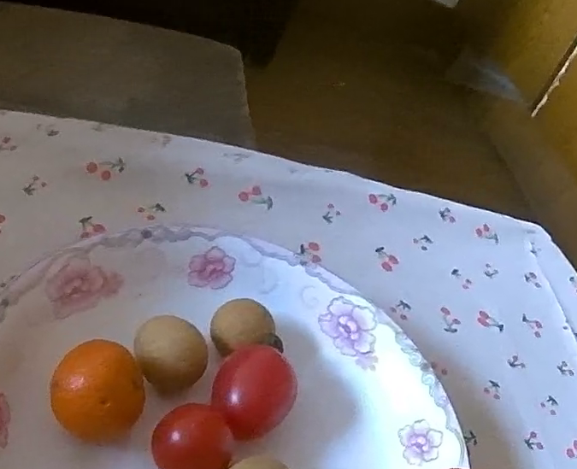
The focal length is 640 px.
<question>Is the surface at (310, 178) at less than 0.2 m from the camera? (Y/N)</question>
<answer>N</answer>
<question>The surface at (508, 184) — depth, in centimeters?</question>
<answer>~112.7 cm</answer>
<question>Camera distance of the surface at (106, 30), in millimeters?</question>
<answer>~445 mm</answer>
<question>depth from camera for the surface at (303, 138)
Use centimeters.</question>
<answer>~93.9 cm</answer>
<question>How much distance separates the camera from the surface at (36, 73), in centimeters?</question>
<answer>~37.6 cm</answer>
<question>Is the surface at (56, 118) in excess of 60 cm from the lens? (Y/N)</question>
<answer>N</answer>
